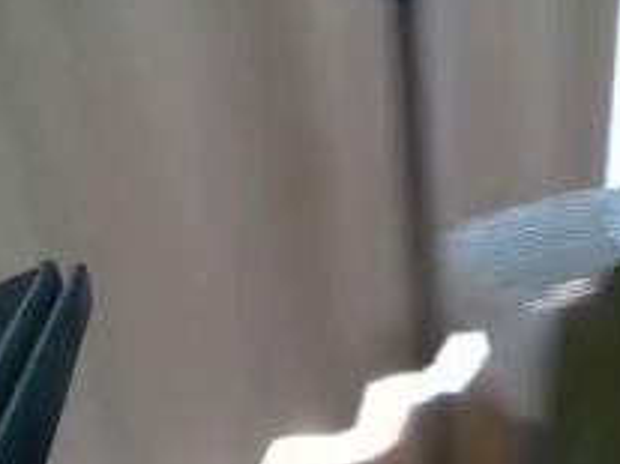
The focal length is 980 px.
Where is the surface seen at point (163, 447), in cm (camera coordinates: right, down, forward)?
(-17.4, 25.7, 115.9)

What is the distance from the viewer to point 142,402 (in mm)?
1117

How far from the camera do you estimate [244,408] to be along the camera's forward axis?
3.973 ft

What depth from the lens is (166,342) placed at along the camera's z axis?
1109 mm

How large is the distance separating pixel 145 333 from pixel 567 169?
0.735m

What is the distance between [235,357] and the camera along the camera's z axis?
117.6 centimetres

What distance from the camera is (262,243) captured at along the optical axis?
1149 millimetres

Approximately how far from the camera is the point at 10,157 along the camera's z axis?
2.993 ft

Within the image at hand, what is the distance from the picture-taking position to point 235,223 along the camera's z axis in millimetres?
1114

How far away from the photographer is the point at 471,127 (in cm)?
132.2

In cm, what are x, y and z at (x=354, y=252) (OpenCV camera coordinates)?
(5.8, 2.8, 125.1)

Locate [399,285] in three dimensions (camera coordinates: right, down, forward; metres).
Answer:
(0.122, 0.074, 1.329)

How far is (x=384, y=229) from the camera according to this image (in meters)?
1.270
